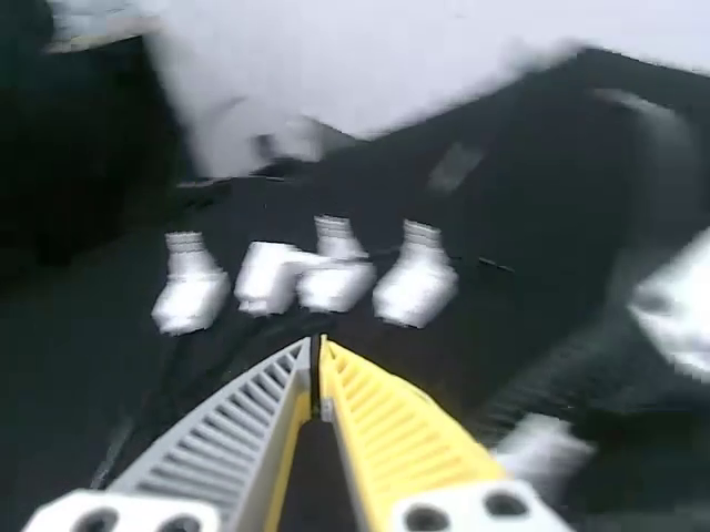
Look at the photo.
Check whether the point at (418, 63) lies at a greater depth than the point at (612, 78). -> yes
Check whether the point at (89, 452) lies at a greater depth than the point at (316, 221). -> no
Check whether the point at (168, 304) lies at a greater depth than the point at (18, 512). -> yes
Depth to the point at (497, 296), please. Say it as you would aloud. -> fourteen inches
